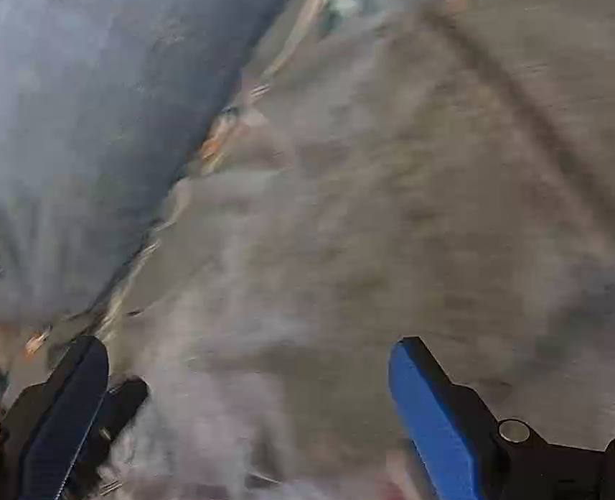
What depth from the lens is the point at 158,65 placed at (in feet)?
1.393

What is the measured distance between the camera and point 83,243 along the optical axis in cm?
56.0

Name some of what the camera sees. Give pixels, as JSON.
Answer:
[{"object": "pants", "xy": [417, 232]}]

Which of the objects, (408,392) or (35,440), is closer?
(35,440)

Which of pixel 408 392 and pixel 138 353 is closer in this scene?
pixel 408 392

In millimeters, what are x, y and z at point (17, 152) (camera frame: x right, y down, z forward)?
(-362, -118, 459)

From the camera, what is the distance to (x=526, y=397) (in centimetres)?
13.4

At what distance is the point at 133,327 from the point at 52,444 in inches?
15.28

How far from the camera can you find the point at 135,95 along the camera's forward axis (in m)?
0.442

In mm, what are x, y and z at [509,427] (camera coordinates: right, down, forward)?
(43, 37, 80)

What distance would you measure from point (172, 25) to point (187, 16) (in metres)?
0.018

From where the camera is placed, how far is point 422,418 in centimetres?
9.4

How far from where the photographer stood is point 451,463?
7.9cm

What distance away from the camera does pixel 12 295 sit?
0.600 meters

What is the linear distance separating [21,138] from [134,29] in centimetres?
20.7

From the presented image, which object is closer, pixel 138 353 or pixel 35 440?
pixel 35 440

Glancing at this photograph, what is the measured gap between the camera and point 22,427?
0.220 ft
